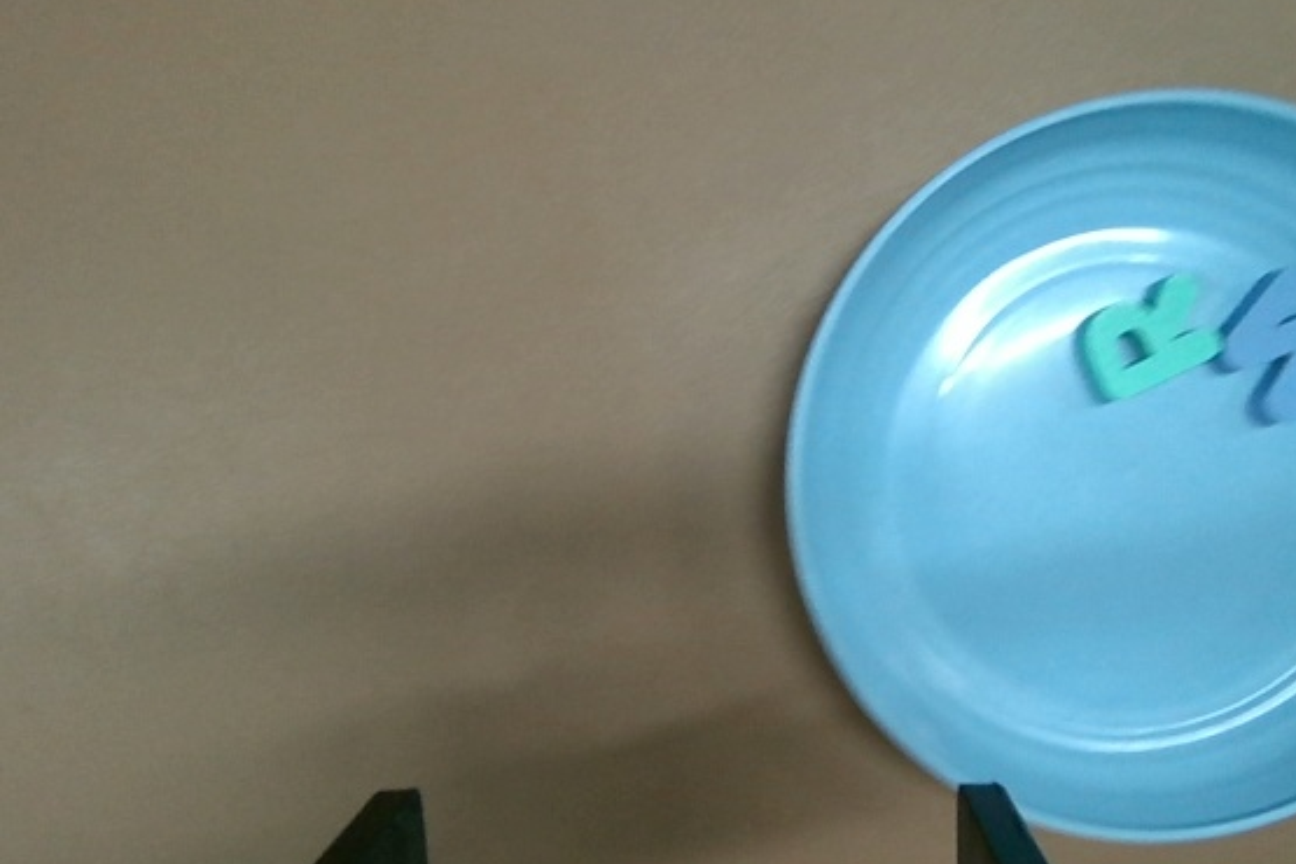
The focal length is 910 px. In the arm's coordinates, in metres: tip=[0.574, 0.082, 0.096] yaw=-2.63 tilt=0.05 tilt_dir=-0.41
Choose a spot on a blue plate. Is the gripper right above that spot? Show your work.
Blue plate: pixel (1145, 423)
Spot straight below the gripper: (721, 645)
Gap right in the picture ≈ 0.121 m
Gap up in the picture ≈ 0.064 m
Picture right, in the arm's axes = (cos(yaw), sin(yaw)) = (cos(-2.63), sin(-2.63)) = (-0.872, -0.490)
Picture up, in the arm's axes = (-sin(yaw), cos(yaw)) = (0.490, -0.872)
Move = gap right × picture right + gap up × picture up = 0.121 × (-0.872, -0.490) + 0.064 × (0.490, -0.872) = (-0.074, -0.115) m
New position = tip + move = (0.574, 0.082) + (-0.074, -0.115) = (0.500, -0.033) m
Length of the move = √((-0.074)² + (-0.115)²) = 0.137 m
Lined up (within 0.02 m)? 0.137 ≥ 0.02, so no
